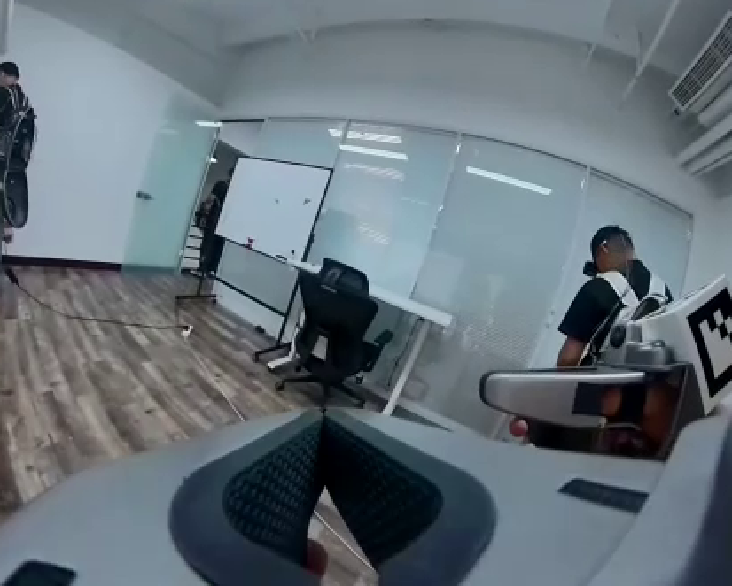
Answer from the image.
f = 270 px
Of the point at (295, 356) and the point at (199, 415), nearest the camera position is the point at (199, 415).
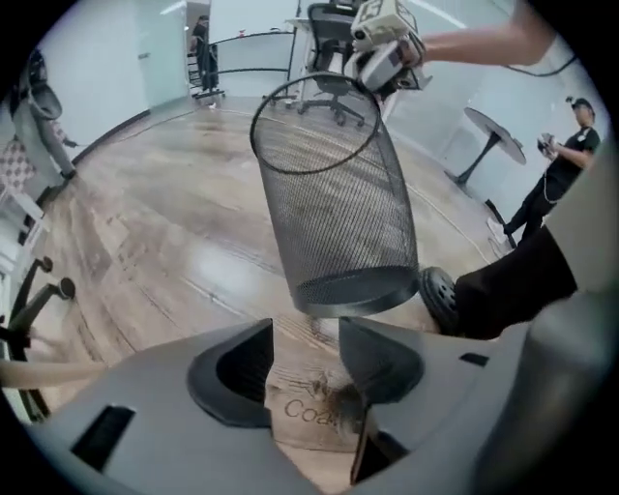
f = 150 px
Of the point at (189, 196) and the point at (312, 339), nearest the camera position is the point at (312, 339).
